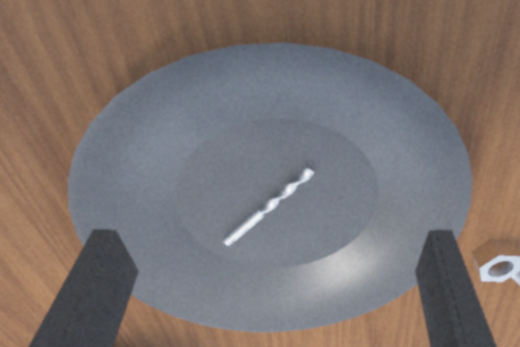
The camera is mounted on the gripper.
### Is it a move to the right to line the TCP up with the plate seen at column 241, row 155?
no

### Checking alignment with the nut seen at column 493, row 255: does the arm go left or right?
right

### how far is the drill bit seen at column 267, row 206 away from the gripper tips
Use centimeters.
5.9cm

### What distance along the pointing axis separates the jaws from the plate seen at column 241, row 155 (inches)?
2.0in

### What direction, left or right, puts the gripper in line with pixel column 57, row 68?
left

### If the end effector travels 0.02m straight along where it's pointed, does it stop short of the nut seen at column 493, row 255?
yes

